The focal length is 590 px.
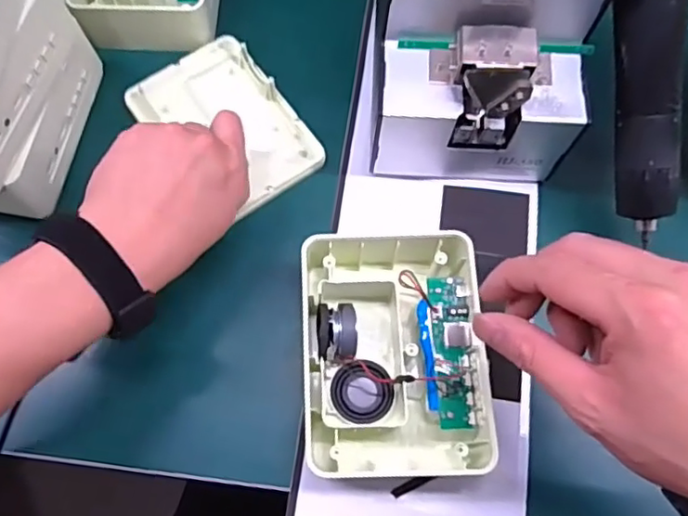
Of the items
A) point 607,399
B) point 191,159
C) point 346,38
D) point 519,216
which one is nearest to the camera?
point 607,399

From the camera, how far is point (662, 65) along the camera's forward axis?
361 millimetres

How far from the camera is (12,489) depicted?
0.974 metres

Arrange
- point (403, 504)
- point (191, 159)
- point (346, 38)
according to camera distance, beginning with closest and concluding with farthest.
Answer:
point (191, 159)
point (403, 504)
point (346, 38)

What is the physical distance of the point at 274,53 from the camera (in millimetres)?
464

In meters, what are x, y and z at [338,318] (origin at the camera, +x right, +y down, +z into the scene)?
(-0.004, 0.037, 0.363)

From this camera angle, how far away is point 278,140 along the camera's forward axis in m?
0.428

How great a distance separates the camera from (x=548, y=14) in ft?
1.261

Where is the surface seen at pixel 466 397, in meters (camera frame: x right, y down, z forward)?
(0.072, 0.083, 0.358)

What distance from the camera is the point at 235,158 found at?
35.0 centimetres

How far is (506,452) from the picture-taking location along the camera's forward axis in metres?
0.377

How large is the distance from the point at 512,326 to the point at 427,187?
0.180m

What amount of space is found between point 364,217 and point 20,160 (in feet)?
0.766

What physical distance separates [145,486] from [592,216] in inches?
34.85

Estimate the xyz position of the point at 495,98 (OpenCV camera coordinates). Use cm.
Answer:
(9.0, -9.6, 36.4)

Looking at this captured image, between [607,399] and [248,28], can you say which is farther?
[248,28]

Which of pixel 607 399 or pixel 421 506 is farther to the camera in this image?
pixel 421 506

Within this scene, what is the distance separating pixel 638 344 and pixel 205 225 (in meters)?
0.225

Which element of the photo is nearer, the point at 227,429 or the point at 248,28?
the point at 227,429

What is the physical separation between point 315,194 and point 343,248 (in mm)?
49

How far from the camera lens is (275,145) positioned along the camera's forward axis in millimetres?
425

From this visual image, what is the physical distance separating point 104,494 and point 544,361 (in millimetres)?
939

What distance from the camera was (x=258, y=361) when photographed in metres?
0.403
